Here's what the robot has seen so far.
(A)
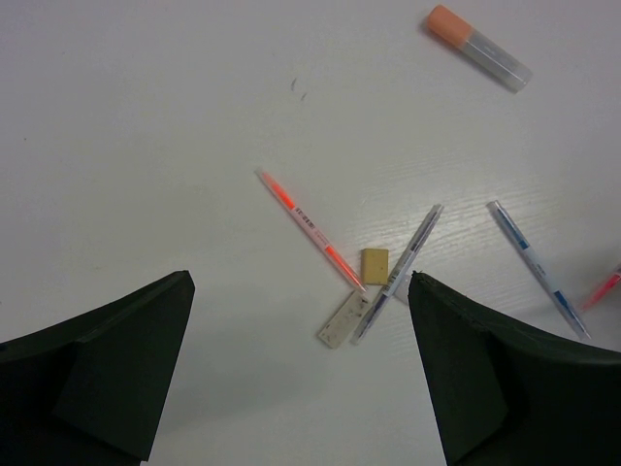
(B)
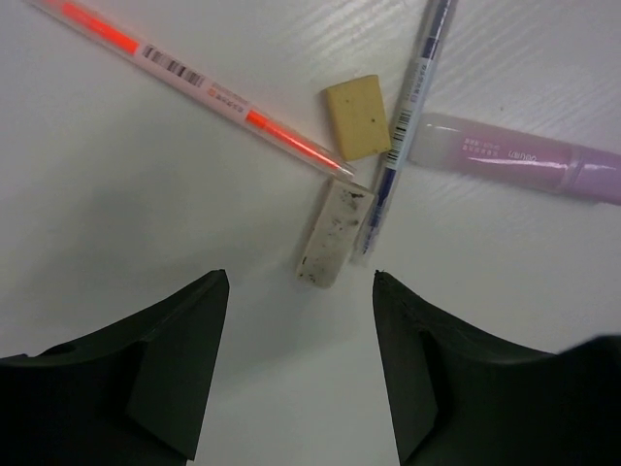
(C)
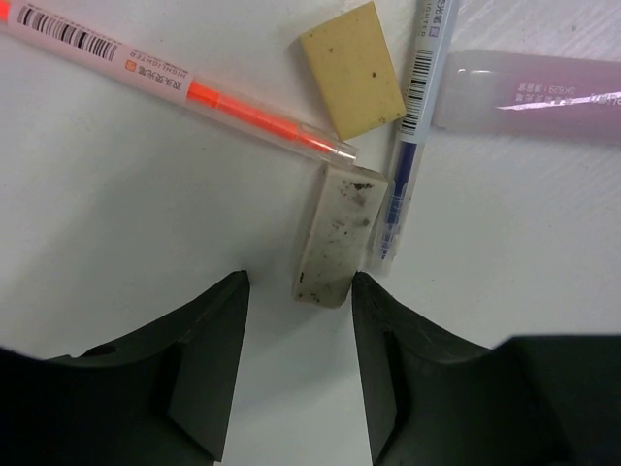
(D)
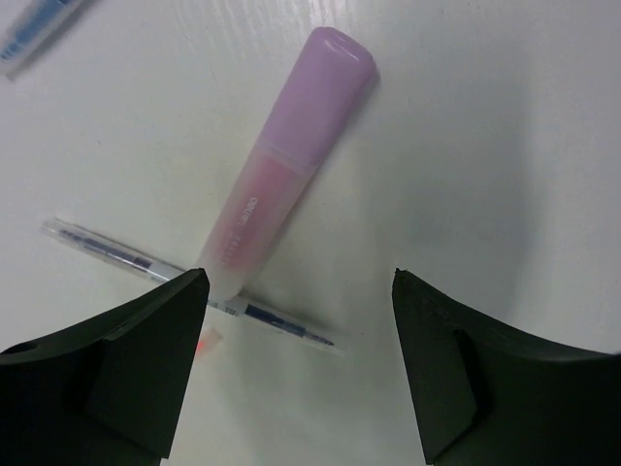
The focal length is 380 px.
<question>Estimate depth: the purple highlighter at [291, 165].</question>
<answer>Approximately 14.6 centimeters.</answer>
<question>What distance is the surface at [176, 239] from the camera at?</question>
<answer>Roughly 17.3 centimeters.</answer>
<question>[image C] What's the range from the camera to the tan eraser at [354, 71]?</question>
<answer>Close to 11.1 centimeters.</answer>
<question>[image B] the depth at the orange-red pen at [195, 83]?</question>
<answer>About 15.7 centimeters.</answer>
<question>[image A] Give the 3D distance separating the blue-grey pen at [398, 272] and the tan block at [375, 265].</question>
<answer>Roughly 2.3 centimeters.</answer>
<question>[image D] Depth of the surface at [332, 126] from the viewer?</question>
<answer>Roughly 13.8 centimeters from the viewpoint.</answer>
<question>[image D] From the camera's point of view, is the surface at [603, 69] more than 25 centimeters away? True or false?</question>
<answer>false</answer>
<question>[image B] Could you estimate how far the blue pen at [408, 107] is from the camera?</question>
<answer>The depth is 16.9 centimeters.</answer>
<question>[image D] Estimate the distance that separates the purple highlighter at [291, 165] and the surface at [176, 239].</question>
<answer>Estimated: 6.7 centimeters.</answer>
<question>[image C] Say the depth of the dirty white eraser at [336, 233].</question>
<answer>Its depth is about 13.6 centimeters.</answer>
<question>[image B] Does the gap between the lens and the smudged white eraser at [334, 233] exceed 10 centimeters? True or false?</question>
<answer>true</answer>
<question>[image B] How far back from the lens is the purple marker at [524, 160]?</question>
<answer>18.3 centimeters from the camera.</answer>
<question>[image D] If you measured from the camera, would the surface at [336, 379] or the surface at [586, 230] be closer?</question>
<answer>The surface at [586, 230] is closest.</answer>
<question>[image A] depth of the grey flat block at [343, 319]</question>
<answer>About 35.0 centimeters from the camera.</answer>
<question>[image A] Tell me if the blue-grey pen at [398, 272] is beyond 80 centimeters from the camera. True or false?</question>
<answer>false</answer>
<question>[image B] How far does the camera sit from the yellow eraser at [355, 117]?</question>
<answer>16.6 centimeters from the camera.</answer>
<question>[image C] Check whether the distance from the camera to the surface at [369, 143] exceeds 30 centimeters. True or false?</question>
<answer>false</answer>
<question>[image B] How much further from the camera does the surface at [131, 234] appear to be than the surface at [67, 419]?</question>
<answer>The surface at [131, 234] sits 12.5 centimeters further back.</answer>
